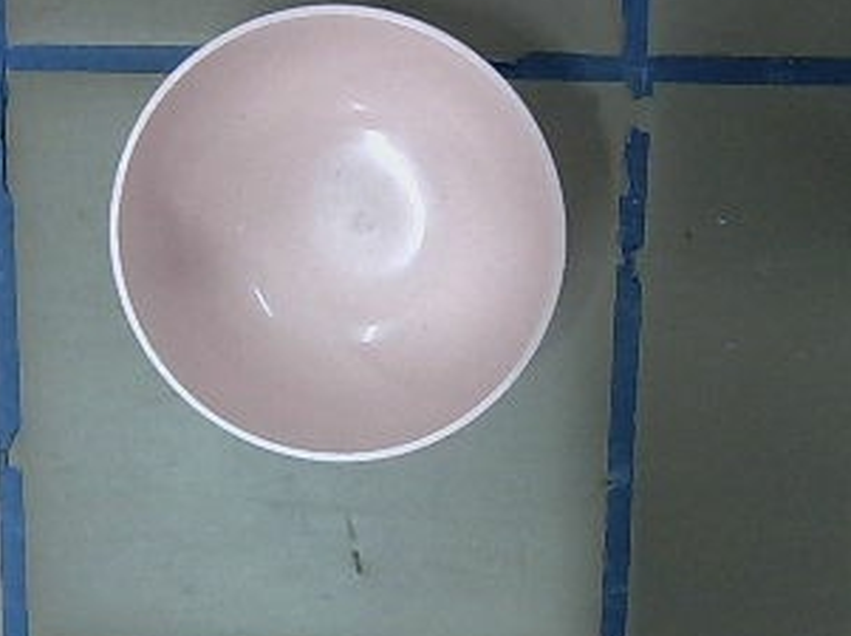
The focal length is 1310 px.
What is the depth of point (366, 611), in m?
0.52
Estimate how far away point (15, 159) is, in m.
0.49
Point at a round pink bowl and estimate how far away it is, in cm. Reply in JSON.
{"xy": [340, 196], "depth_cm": 48.5}
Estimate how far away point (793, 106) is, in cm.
47.9
